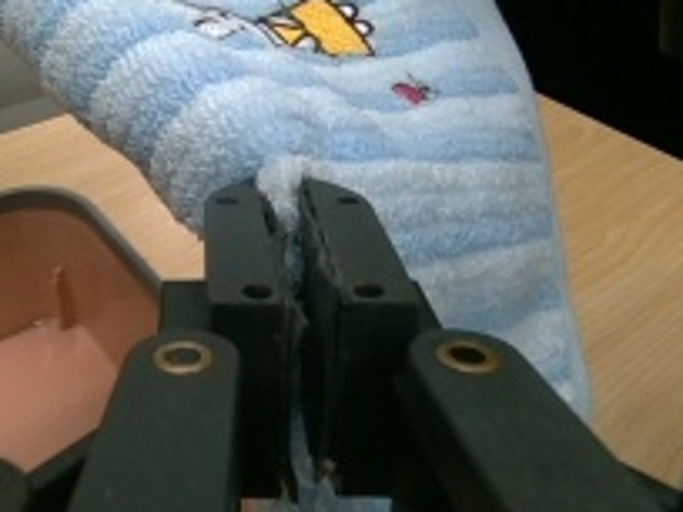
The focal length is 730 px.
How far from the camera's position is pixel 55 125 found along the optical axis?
0.54 metres

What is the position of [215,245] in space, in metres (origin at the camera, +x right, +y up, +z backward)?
(-0.015, 0.001, -0.088)

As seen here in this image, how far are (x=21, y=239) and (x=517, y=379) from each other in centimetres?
32.5

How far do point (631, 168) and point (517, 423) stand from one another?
0.55 m

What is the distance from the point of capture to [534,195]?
0.566 ft

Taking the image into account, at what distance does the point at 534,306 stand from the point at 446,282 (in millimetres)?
30

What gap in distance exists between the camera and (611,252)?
19.49 inches

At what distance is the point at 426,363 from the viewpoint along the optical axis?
7.3 cm

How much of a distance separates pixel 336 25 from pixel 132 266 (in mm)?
174

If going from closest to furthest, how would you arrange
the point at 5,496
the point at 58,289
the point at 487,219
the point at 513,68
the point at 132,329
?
the point at 5,496 < the point at 487,219 < the point at 513,68 < the point at 132,329 < the point at 58,289

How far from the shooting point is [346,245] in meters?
0.09

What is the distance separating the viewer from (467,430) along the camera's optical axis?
0.07m

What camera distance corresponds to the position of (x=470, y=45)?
0.18 m

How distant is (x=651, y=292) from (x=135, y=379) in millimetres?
451

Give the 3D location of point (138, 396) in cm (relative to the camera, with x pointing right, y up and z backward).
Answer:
(-1.8, -1.2, -6.3)

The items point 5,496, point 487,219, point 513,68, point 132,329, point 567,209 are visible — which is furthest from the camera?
point 567,209

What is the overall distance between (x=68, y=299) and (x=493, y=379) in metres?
0.34

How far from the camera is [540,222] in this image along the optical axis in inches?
6.81

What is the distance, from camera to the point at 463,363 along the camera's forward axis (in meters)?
0.08

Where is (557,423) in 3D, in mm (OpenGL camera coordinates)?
(18, -14, -67)

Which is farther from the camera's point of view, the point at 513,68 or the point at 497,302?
the point at 513,68

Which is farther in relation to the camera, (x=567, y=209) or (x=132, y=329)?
(x=567, y=209)

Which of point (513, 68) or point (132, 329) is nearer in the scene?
point (513, 68)
